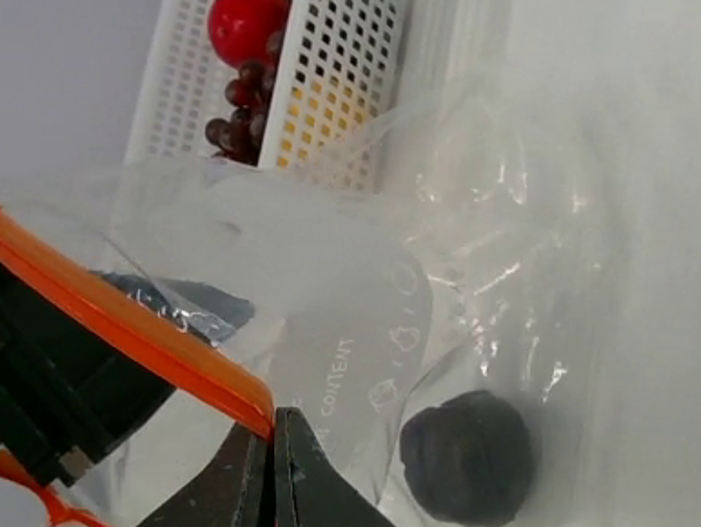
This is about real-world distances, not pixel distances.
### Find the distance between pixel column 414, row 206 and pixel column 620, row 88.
approximately 5.4 in

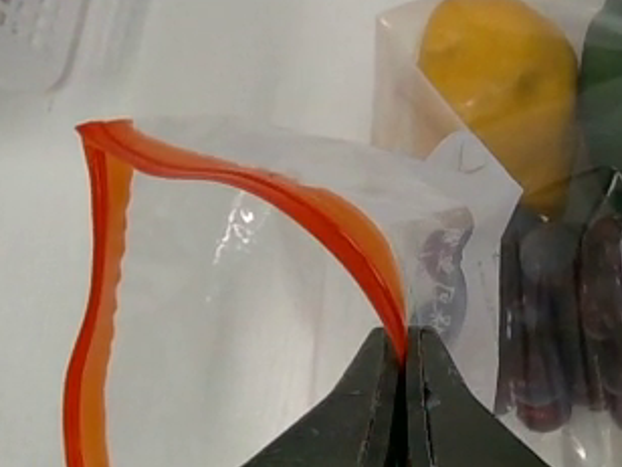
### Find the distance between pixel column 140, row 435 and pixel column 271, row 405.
approximately 2.6 in

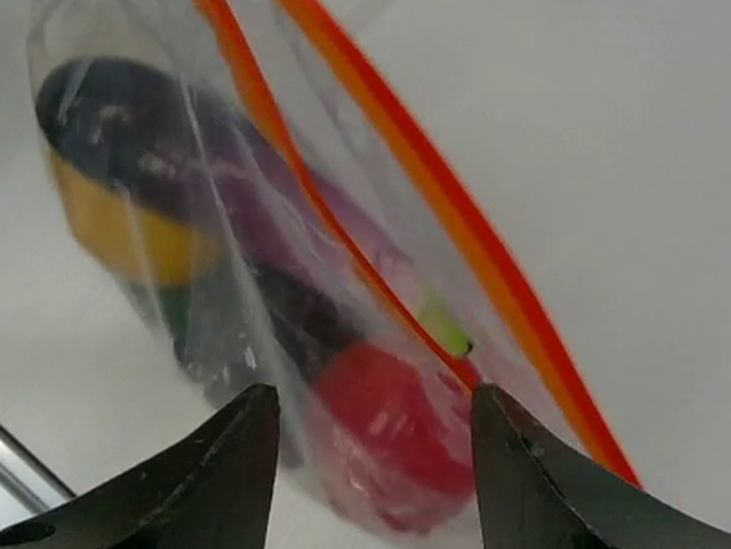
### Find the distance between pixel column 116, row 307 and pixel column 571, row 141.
approximately 13.0 in

